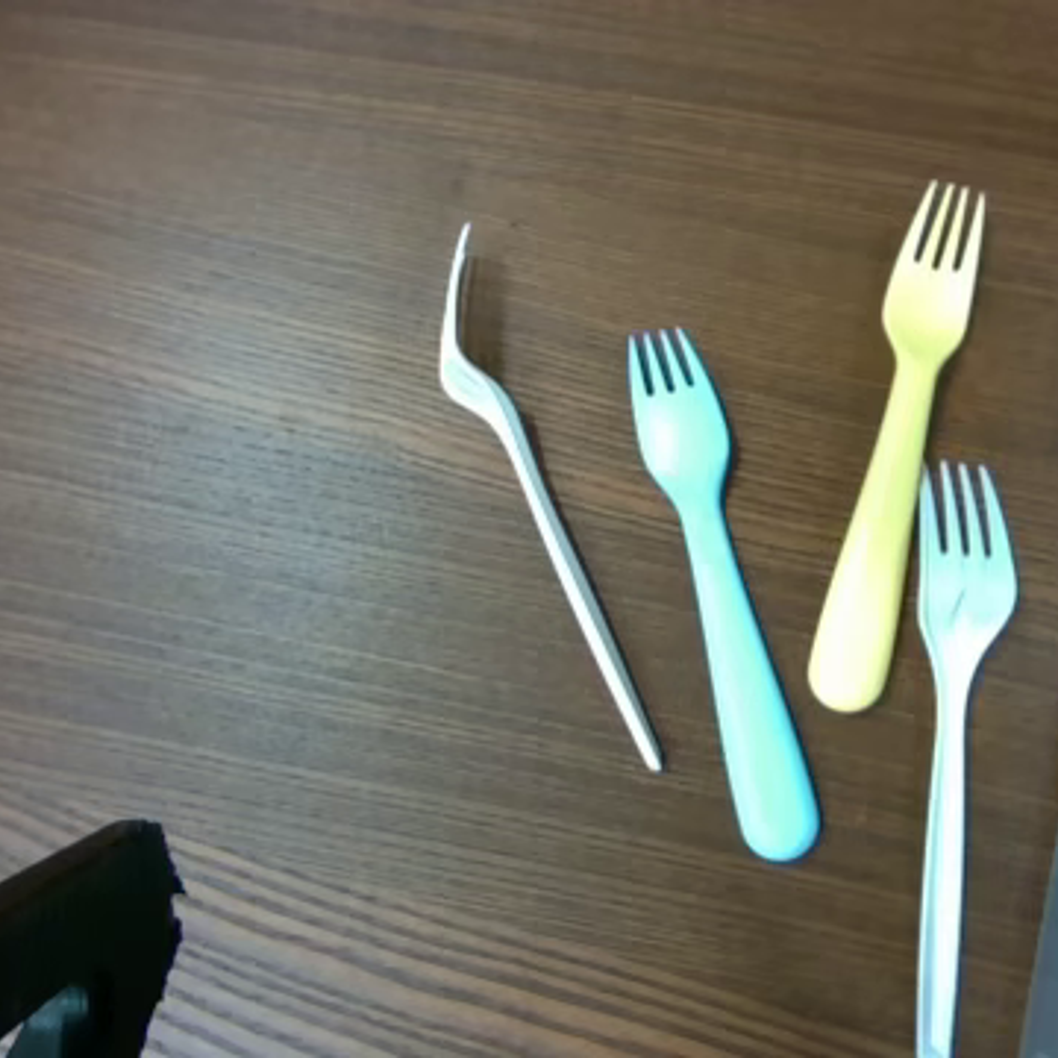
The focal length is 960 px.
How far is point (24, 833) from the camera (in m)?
0.270
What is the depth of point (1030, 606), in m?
0.276
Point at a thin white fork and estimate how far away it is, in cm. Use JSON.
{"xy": [968, 571], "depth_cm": 26.6}
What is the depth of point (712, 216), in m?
0.298
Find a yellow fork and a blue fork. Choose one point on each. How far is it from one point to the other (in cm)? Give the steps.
Yellow fork: at (936, 274), depth ≈ 28.7 cm
Blue fork: at (674, 395), depth ≈ 27.7 cm
Gap in the image plane ≈ 8.8 cm
Depth gap = 28.7 − 27.7 = 1.0 cm
Total distance = √(gap in the image plane² + depth gap²) = √(8.8² + 1.0²) = 8.9 cm
